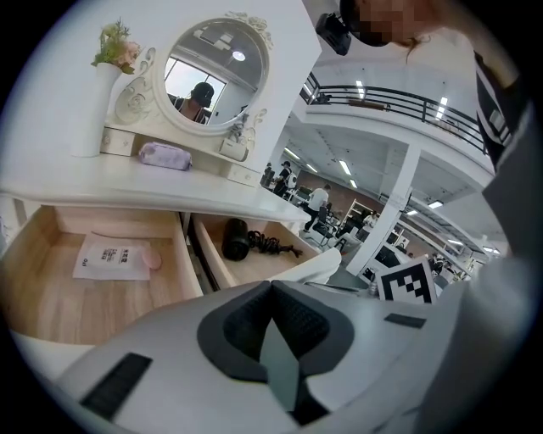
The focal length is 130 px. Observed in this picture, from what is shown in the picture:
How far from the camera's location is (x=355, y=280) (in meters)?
1.69

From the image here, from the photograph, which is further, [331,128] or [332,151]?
[332,151]

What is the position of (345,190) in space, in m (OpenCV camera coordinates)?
(3.097, -1.024, 4.713)

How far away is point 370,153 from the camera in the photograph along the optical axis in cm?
258.6

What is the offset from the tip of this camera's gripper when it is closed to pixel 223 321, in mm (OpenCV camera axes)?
(-31, -1, -59)

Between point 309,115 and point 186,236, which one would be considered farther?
point 309,115

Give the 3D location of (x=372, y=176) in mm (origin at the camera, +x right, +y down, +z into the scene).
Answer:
(3510, -1318, 3564)

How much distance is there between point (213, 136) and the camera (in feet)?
1.61

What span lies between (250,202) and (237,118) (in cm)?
45.3

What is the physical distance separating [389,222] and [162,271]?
7.930 ft

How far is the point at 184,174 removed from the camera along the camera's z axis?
0.34 meters

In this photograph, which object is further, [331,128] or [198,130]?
[331,128]

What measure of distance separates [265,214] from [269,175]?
415.2 centimetres

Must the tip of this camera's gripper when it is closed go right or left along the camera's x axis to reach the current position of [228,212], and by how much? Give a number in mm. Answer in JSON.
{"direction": "left", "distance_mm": 99}

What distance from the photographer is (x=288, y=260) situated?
39.7cm

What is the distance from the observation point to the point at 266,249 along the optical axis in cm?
37.8

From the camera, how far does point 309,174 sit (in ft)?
17.10

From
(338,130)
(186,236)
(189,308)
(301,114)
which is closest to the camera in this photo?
(189,308)

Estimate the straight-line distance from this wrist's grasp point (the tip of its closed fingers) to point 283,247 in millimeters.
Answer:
308

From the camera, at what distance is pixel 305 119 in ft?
8.44

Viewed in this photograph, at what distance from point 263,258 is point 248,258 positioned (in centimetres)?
4.9

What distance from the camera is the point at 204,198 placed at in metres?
0.23

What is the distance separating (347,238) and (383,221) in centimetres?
95.4

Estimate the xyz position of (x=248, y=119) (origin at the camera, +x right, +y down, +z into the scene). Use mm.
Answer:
(-104, -467, 535)

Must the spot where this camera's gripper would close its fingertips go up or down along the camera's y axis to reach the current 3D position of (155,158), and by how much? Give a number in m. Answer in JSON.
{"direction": "up", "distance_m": 0.215}

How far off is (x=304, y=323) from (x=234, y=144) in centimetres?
57.5

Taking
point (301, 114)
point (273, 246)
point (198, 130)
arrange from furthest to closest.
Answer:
point (301, 114), point (198, 130), point (273, 246)
